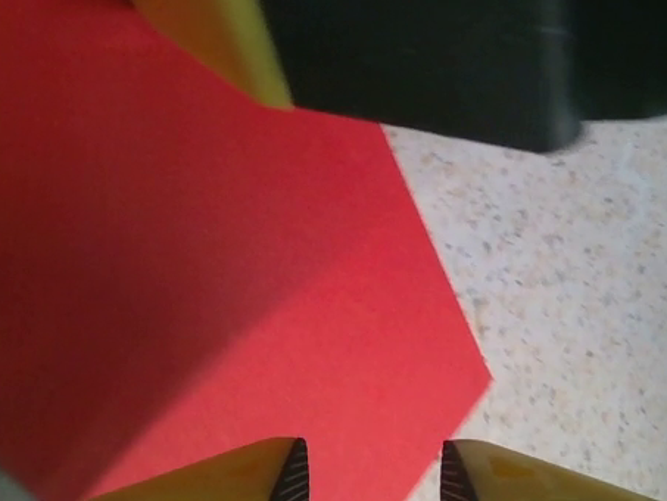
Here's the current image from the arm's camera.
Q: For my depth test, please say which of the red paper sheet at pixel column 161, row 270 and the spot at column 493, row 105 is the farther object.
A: red paper sheet at pixel column 161, row 270
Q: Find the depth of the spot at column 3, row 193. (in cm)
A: 8.5
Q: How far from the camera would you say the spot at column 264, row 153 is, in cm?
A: 11.1
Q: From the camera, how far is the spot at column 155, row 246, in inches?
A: 3.9
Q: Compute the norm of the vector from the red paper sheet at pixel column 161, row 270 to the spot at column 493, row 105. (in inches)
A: 2.5
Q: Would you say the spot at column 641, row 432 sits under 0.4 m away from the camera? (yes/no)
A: Yes.
